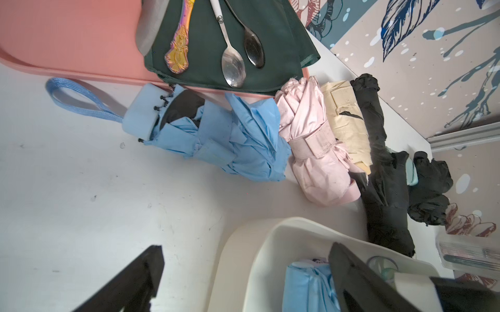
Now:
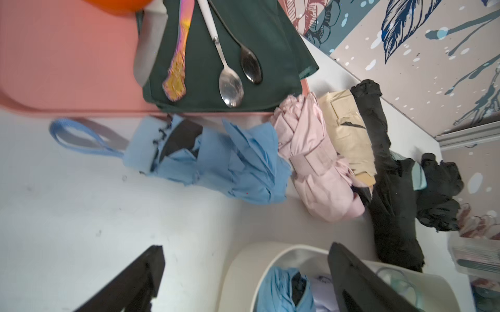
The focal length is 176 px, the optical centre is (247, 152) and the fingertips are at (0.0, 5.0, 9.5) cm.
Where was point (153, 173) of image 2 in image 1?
[153, 141]
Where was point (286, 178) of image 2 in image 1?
[286, 157]
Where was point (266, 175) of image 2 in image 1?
[267, 150]
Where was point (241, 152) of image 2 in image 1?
[243, 125]
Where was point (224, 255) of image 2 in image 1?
[221, 230]
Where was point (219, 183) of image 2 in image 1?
[220, 155]
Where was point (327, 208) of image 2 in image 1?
[324, 191]
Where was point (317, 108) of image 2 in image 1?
[319, 91]
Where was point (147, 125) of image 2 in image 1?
[148, 92]
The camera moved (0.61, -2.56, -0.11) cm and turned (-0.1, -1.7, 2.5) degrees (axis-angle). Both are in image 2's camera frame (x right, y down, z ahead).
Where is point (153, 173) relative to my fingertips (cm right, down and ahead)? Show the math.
Same point in image 1: (153, 141)
Lens distortion: small
Without the rotation = (153, 141) rotated by (0.1, 1.7, -2.5) degrees = (159, 145)
Shift in y = 145 - 173 = -28 px
Pixels from centre = 145 - 152 = -7 px
Depth = (focal length * move down - pixels from centre * move ahead) / shift = (176 * (-2.56) - (-7) * (-0.11)) / (-28) = (-450.56 - 0.77) / (-28) = -451.33 / (-28) = 16.1 cm
Right of the camera = (x - centre x) * depth / focal length = (153 - 247) * 16.1 / 176 = -8.6 cm
Down from the camera = (y - centre y) * depth / focal length = (173 - 152) * 16.1 / 176 = 1.9 cm
Offset = (right, down, depth) - fingertips = (-8.6, 1.9, 16.1) - (0.0, 5.0, 9.5) = (-8.6, -3.1, 6.6) cm
Between the fingers? no
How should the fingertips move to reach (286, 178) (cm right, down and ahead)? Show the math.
Same point in image 1: (286, 157)
Lens distortion: small
Without the rotation = (286, 157) rotated by (0.1, 1.7, -2.5) degrees = (292, 155)
Shift in y = 155 - 178 = -23 px
Pixels from centre = 155 - 152 = 3 px
Depth = (focal length * move down - pixels from centre * move ahead) / shift = (176 * (-2.56) - 3 * (-0.11)) / (-23) = (-450.56 - (-0.33)) / (-23) = -450.23 / (-23) = 19.6 cm
Right of the camera: about 4.4 cm
Down from the camera: about 2.7 cm
Offset = (right, down, depth) - fingertips = (4.4, 2.7, 19.6) - (0.0, 5.0, 9.5) = (4.4, -2.3, 10.1) cm
Between the fingers? no
